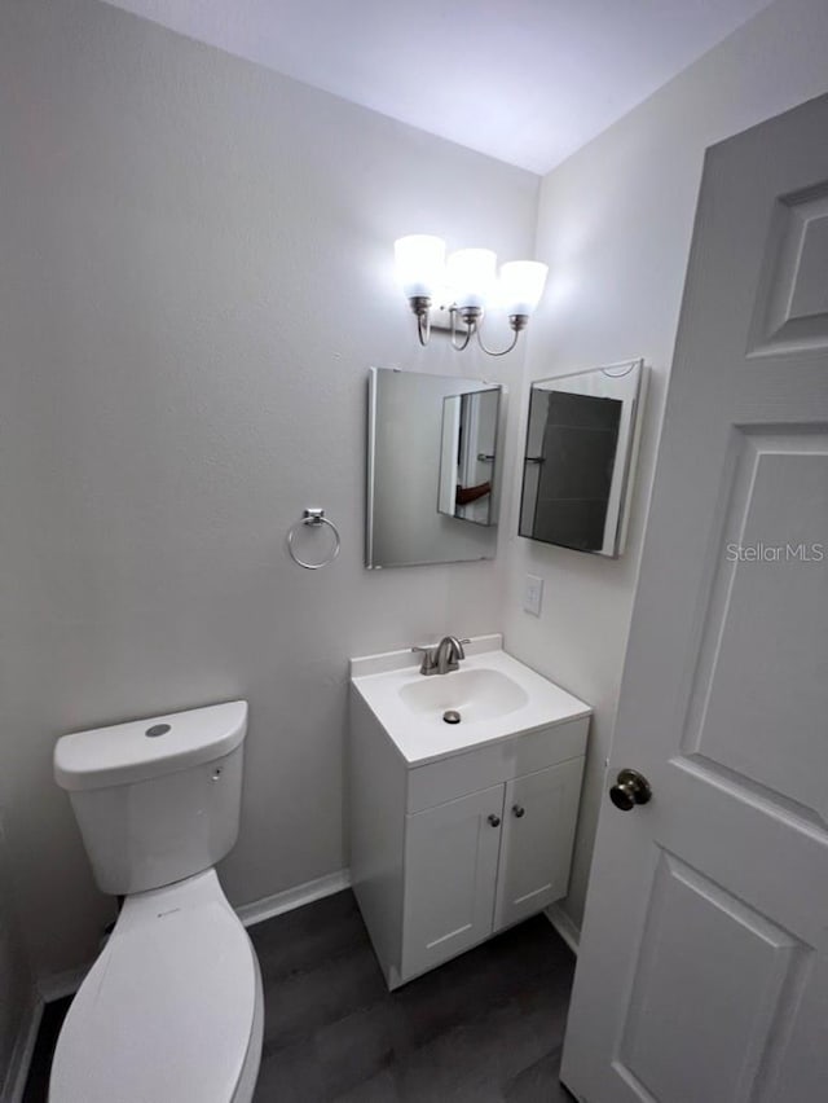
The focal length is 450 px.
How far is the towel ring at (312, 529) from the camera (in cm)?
132.9
